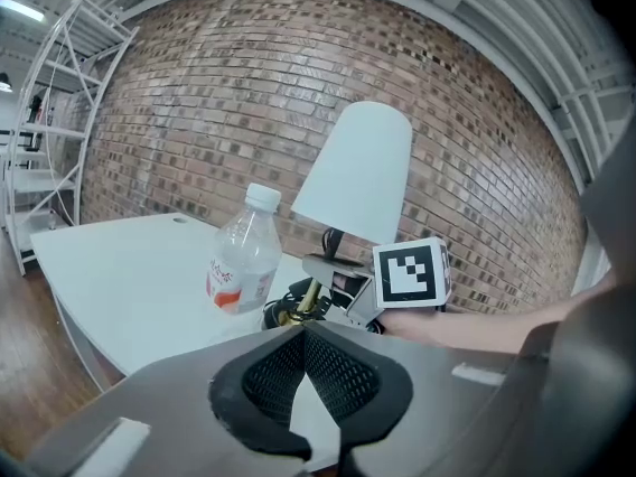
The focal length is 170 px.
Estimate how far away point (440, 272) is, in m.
0.129
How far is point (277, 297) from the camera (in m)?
0.385
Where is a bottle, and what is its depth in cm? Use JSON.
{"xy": [244, 260], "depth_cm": 14.1}
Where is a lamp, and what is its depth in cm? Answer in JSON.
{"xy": [354, 187], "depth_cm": 18.0}
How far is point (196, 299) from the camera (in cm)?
27.7
